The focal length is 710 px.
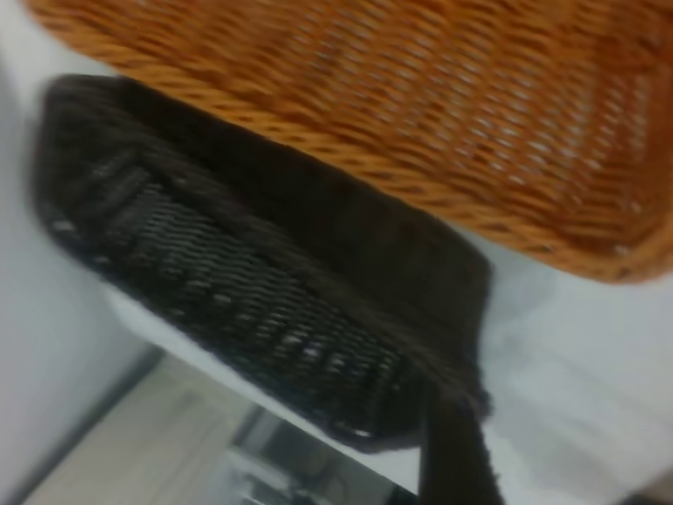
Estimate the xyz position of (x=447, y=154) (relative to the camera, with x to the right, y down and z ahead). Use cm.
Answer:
(3.8, -3.4, 24.7)

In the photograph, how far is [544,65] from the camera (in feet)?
0.843

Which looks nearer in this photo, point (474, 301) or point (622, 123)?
point (622, 123)

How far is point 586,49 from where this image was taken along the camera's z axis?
0.835 feet

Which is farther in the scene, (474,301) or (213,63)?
(474,301)

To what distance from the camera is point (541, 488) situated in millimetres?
575

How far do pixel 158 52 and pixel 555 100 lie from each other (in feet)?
0.470

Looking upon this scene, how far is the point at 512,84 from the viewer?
256mm

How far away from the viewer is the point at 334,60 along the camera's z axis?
10.44 inches

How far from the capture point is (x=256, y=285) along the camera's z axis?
48.1 cm

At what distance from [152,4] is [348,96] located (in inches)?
3.32

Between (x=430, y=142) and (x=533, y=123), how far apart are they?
3.6 centimetres

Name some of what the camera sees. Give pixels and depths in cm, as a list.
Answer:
- black basket (253, 273): 48.2 cm
- brown basket (419, 88): 25.9 cm

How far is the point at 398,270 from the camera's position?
0.352 m

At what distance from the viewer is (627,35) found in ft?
0.812

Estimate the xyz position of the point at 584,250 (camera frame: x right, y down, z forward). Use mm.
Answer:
(78, -1, 228)

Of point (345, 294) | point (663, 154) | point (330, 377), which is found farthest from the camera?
point (330, 377)

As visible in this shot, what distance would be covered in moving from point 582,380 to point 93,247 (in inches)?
12.70
